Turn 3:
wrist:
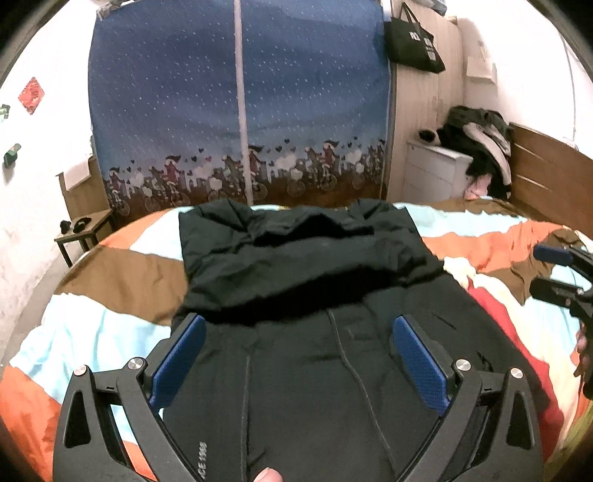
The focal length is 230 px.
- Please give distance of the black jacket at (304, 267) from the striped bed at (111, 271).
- 37.2 cm
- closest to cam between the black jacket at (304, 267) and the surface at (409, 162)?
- the black jacket at (304, 267)
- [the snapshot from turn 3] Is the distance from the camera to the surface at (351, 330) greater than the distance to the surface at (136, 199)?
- no
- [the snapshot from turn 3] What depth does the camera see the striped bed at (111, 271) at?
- 32.9 cm
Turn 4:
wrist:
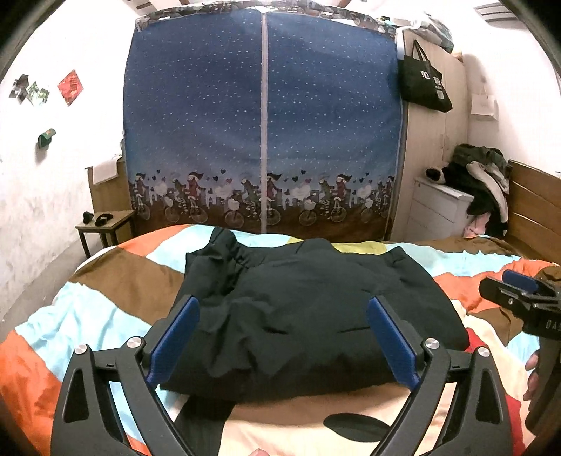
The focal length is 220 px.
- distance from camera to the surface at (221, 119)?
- 86.0 cm
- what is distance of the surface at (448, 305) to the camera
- 30.2 cm
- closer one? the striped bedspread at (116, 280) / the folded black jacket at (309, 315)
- the folded black jacket
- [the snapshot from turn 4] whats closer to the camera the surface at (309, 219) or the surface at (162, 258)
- the surface at (162, 258)
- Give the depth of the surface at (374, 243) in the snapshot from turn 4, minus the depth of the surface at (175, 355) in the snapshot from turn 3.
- 57.2 cm
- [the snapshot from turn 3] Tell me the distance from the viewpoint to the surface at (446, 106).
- 105.7 cm
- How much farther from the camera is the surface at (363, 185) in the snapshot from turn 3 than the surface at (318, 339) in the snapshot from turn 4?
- 97.2 cm
